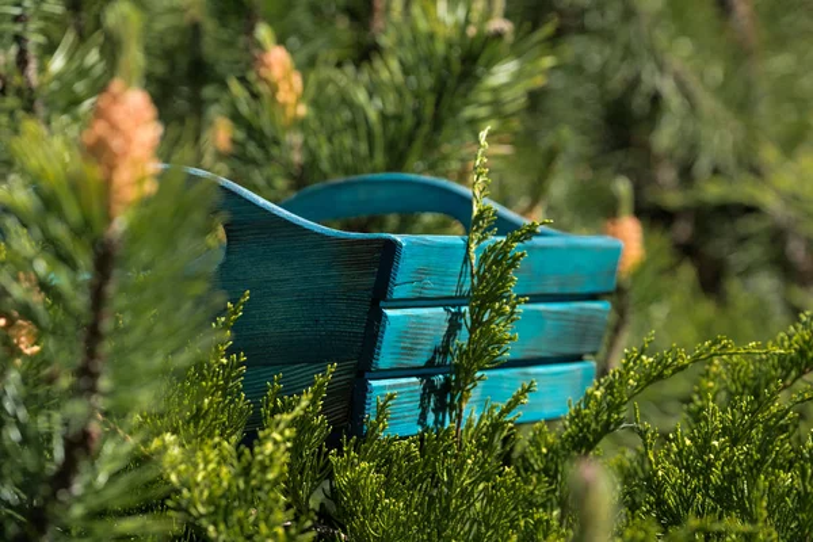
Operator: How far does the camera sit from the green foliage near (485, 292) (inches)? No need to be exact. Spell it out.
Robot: thirty-four inches
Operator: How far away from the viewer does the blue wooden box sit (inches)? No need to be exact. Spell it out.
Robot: thirty-four inches
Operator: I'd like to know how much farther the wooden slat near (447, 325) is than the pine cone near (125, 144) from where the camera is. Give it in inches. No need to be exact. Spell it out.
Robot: ten inches
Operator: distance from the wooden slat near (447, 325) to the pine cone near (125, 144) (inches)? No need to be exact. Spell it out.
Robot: twelve inches
